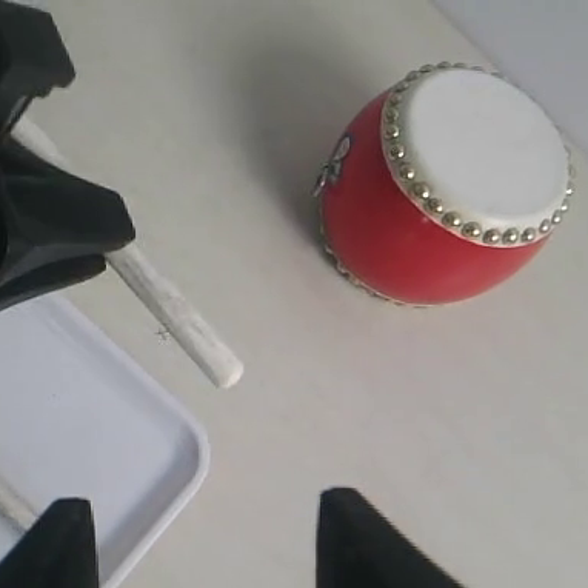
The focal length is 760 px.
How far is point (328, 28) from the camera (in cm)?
58.5
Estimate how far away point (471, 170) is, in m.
0.424
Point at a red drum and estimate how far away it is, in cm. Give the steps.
Location: (444, 188)
Opposite edges: (362, 111), (519, 268)
Apparent size = √((519 - 362)² + (268 - 111)²) = 222 px
Real size ≈ 13.0 cm
Depth = focal length · real size / apparent size = 760 · 13.0 / 222 = 44.5 cm
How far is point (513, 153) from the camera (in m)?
0.438
